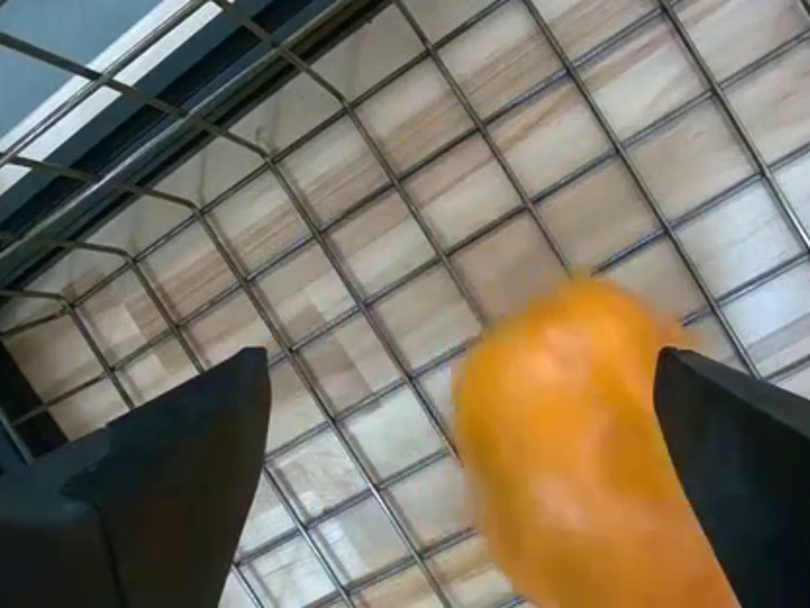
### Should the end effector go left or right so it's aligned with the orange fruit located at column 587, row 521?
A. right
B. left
A

